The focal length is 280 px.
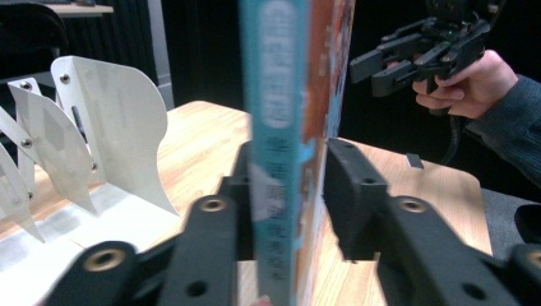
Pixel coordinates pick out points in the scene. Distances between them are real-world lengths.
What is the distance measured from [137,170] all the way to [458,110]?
15.93 inches

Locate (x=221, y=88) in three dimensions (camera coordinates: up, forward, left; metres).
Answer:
(0.325, 1.390, 0.247)

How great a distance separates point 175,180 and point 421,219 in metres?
0.38

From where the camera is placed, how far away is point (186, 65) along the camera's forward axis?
4.685 feet

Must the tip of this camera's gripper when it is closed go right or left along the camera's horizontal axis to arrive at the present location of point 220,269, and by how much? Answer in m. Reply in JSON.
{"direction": "left", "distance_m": 0.019}

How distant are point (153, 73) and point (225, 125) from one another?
2093mm

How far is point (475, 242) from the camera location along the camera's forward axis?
0.32 metres

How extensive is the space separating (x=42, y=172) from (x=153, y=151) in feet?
0.73

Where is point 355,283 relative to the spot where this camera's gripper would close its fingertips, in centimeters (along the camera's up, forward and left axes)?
(-12.1, 15.8, -7.4)

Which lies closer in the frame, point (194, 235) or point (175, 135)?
point (194, 235)

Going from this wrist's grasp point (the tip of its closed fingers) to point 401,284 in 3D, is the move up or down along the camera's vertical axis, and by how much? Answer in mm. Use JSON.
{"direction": "down", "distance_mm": 23}

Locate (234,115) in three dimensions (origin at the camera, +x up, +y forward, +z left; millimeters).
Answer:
(85, 618, 81)

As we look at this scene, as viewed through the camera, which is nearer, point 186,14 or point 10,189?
point 10,189

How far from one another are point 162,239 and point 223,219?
0.27m

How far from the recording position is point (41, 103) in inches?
9.80

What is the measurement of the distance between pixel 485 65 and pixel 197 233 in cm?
34.9

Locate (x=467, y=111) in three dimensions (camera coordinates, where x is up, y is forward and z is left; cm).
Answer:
(5.2, 34.0, -24.3)

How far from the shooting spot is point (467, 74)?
0.29 metres

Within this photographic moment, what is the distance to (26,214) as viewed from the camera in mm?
264

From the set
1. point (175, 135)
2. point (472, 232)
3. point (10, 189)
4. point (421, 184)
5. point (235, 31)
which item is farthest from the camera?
point (235, 31)

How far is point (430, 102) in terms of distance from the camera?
34.2 cm

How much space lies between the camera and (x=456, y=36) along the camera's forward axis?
275 mm

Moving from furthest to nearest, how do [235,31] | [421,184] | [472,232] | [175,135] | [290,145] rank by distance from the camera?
[235,31] → [175,135] → [421,184] → [472,232] → [290,145]

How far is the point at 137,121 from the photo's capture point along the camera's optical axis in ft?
0.97

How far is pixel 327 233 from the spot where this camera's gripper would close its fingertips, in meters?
0.24

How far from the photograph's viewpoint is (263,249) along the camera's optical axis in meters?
0.08
